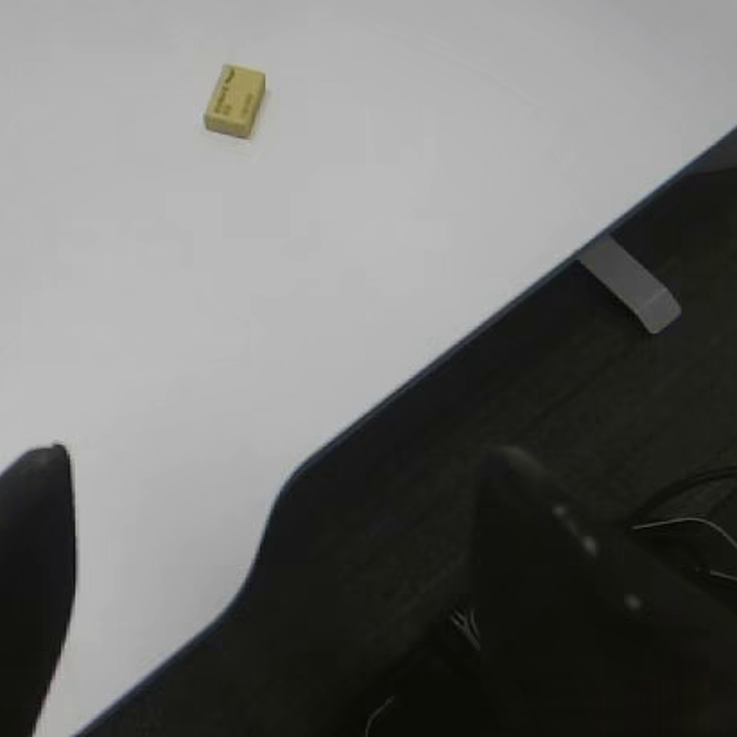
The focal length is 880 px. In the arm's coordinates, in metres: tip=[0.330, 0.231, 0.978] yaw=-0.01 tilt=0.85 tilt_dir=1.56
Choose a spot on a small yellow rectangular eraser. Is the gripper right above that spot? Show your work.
Small yellow rectangular eraser: pixel (241, 86)
Going straight down, the gripper lands at: (258, 714)
Error right in the image ≈ -0.010 m
Error up in the image ≈ 0.238 m
Image right, in the arm's axes = (cos(yaw), sin(yaw)) = (cos(-0.01), sin(-0.01)) = (1.000, -0.010)
Image up, in the arm's axes = (-sin(yaw), cos(yaw)) = (0.010, 1.000)
Move = error right × image right + error up × image up = -0.010 × (1.000, -0.010) + 0.238 × (0.010, 1.000) = (-0.008, 0.238) m
Target = tip + move = (0.330, 0.231) + (-0.008, 0.238) = (0.322, 0.469) m
Length of the move = √((-0.008)² + 0.238²) = 0.238 m
Lined up (within 0.02 m)? 0.238 ≥ 0.02, so no
